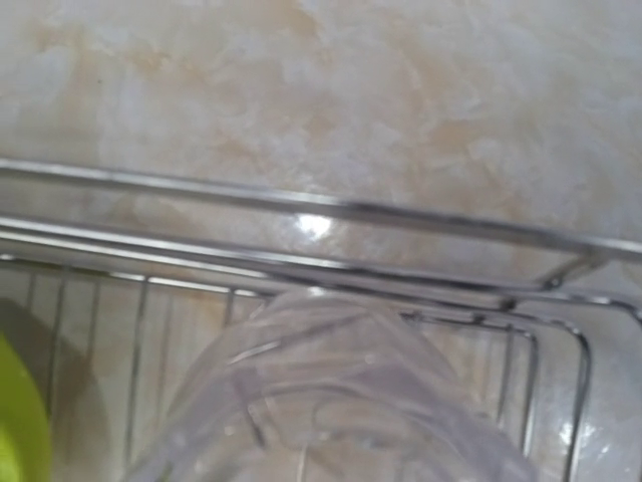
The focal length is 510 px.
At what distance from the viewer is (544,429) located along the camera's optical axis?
17.8 centimetres

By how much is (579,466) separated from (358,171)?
0.470 feet

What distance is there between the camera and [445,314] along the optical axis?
18.4 cm

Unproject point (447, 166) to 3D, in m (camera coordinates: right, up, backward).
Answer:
(0.050, 0.028, -0.190)

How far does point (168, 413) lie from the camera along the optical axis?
0.184 meters

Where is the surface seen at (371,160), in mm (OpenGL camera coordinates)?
(21, 30, -191)

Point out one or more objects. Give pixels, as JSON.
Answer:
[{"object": "clear drinking glass", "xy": [331, 402]}]

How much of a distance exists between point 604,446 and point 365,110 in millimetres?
161

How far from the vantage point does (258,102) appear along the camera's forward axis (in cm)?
19.5

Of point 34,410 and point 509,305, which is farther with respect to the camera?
point 509,305

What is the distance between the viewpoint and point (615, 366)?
0.588ft

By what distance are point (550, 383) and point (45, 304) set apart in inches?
7.85

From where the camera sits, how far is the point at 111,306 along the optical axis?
7.45 inches

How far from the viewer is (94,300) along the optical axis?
19.0 cm

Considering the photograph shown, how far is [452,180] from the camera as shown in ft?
0.620

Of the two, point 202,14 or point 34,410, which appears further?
point 202,14

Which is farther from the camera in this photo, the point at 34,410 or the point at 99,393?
the point at 99,393

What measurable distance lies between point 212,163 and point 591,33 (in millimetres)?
167
